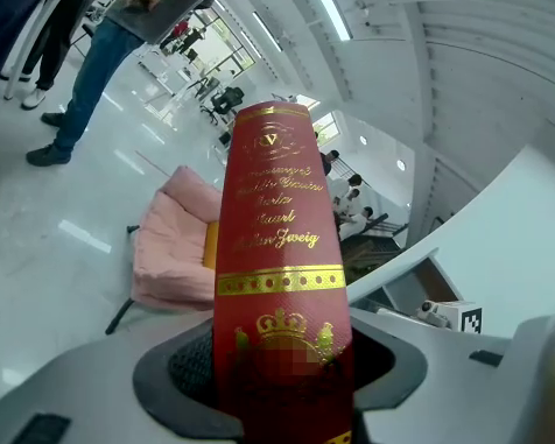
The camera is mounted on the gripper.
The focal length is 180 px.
depth of the surface at (323, 69)
Around 3.02 meters.
Camera-to-surface at (314, 76) range?
Around 3.62 meters.
How far does the camera sit from the surface at (141, 94)?
Around 1.75 meters.
